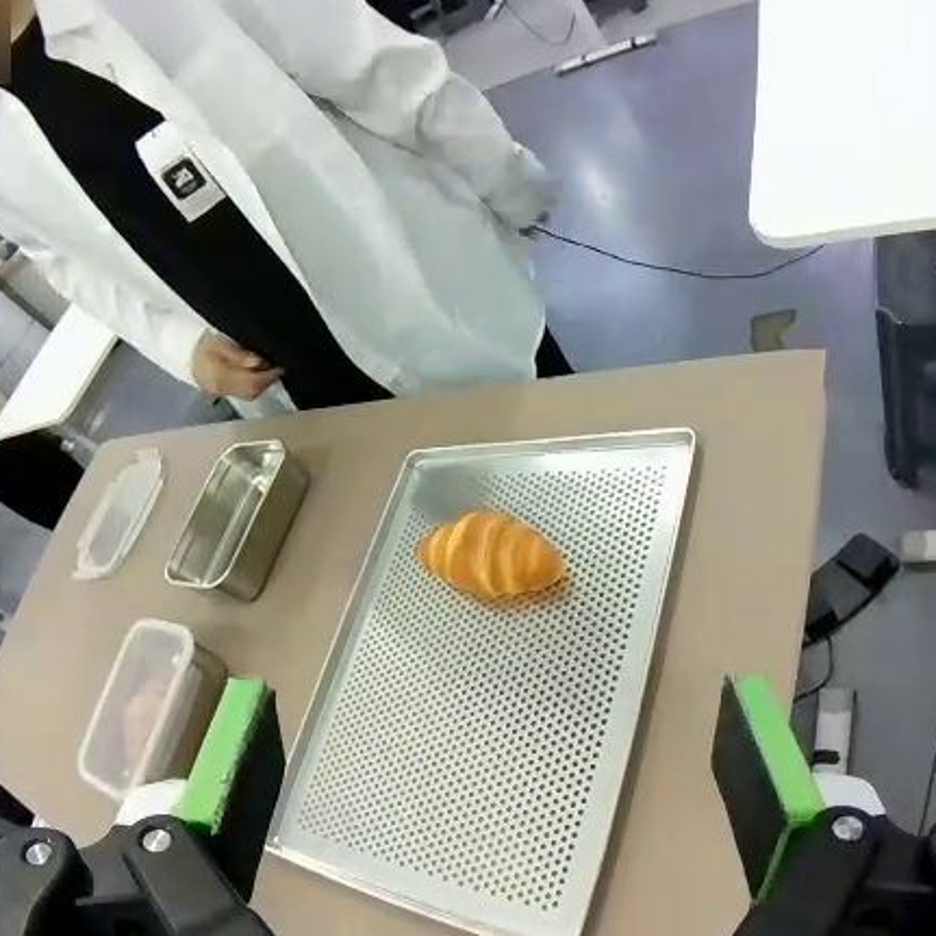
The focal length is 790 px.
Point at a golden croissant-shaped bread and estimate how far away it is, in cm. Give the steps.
Location: (485, 552)
Endpoints: (473, 596), (512, 519)
Apparent size = √((512 - 473)² + (596 - 519)²) = 86 px
Real size ≈ 7.0 cm
Depth = focal length · real size / apparent size = 790 · 7.0 / 86 = 64.3 cm
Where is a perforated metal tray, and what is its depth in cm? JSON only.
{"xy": [465, 737], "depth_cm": 58.0}
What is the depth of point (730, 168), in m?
2.26
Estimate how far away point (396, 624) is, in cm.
68.2
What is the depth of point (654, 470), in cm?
63.1
